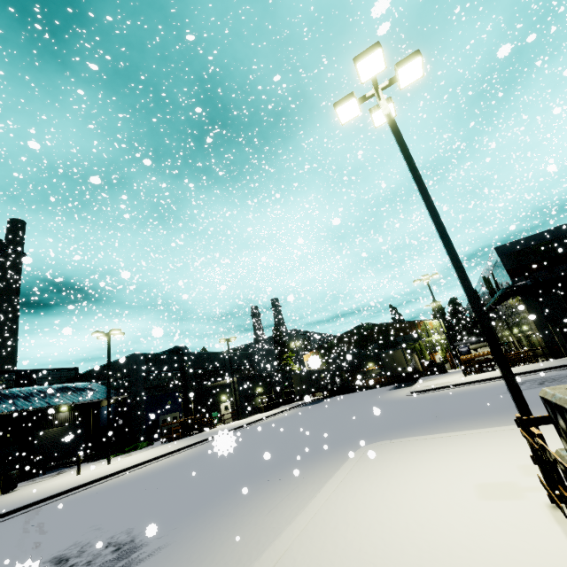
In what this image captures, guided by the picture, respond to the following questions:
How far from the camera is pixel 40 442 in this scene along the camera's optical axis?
29688 millimetres

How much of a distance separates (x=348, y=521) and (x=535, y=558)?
2.82 metres

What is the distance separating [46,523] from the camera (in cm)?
1055

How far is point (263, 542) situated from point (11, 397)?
3384 cm

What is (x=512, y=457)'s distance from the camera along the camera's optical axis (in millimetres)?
6441

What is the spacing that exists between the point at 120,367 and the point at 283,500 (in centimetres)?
3428

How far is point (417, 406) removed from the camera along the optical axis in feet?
58.1

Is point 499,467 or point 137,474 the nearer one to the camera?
point 499,467

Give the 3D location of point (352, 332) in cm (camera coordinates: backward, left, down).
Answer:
(-5059, -1225, 877)

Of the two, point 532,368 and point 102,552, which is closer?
point 102,552

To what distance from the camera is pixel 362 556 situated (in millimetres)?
4176

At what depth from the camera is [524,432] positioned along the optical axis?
4602mm

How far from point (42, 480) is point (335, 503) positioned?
87.7 feet

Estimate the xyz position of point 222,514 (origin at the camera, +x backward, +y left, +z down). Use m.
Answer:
(-7.66, 1.64, 6.24)

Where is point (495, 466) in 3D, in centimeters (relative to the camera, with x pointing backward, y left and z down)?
(-619, -463, 399)

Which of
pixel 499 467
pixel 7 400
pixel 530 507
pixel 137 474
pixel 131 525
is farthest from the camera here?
pixel 7 400

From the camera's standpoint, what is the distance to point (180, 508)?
351 inches

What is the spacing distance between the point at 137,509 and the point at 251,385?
2595 centimetres

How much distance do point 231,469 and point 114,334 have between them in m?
17.7

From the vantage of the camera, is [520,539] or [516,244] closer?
[520,539]

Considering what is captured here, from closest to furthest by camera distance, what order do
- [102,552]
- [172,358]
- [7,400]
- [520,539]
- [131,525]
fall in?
[520,539]
[102,552]
[131,525]
[7,400]
[172,358]

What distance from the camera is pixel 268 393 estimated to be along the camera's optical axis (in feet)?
135

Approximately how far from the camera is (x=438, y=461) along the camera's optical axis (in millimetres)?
7215
